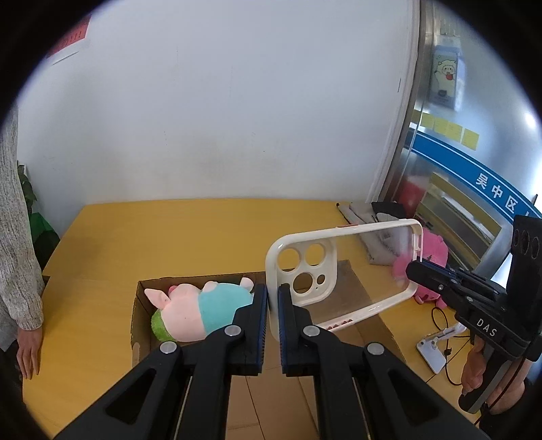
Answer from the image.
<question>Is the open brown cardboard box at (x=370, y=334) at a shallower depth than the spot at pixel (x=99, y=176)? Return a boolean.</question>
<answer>true</answer>
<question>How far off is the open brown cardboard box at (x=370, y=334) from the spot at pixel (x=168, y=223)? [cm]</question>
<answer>About 61.5 centimetres, straight-line.</answer>
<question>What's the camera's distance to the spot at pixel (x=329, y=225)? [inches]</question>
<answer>Around 27.9 inches.</answer>
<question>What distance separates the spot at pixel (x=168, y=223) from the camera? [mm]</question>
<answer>Estimated at 584 millimetres.</answer>
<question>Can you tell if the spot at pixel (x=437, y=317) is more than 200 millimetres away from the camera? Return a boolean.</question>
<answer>true</answer>
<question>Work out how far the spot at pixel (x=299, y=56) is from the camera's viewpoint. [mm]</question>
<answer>Maybe 482 millimetres.</answer>
